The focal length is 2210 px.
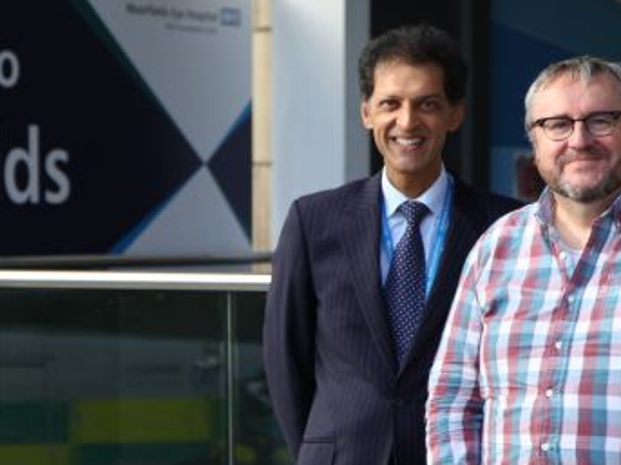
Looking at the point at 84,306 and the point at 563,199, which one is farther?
the point at 84,306

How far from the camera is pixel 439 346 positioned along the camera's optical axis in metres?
3.79

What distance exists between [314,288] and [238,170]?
600 cm

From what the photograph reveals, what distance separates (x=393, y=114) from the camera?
3864 mm

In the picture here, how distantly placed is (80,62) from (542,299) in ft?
19.2

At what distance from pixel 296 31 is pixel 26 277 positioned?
4902 millimetres

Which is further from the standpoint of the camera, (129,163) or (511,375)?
(129,163)

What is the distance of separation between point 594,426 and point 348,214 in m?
0.73

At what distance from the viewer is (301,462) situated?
3930 mm

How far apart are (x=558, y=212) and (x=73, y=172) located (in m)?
5.66

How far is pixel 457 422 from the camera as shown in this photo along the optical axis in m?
3.62

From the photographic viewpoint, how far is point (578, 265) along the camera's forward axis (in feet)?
11.4

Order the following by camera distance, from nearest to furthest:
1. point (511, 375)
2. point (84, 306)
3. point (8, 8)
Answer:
point (511, 375) → point (84, 306) → point (8, 8)

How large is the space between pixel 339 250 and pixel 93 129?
536 centimetres

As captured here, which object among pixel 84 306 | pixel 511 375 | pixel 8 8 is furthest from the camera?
pixel 8 8

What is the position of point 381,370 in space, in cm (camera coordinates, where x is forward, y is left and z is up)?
(384, -12, -24)

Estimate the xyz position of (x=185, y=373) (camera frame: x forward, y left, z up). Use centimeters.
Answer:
(644, 36, -41)

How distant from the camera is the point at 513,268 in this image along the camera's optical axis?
11.6 feet

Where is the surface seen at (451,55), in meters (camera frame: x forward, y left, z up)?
(3.89, -0.25, 0.31)

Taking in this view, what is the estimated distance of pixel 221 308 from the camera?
19.8 ft

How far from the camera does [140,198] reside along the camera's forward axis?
9.38 metres

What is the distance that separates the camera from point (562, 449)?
3419 millimetres

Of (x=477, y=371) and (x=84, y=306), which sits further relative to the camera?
(x=84, y=306)
